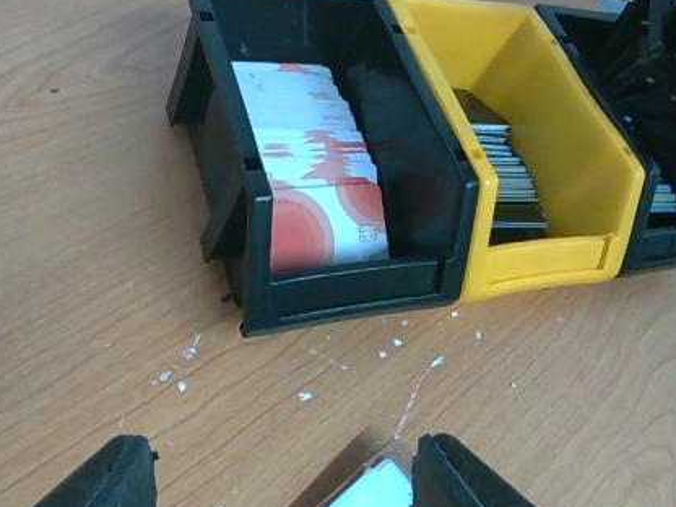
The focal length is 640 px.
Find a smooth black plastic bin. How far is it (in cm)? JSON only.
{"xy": [247, 18], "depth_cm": 35.2}
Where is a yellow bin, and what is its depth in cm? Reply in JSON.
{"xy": [493, 51], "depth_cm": 43.3}
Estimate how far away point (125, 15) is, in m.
0.405
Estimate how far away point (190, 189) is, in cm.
34.9
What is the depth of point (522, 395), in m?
0.347
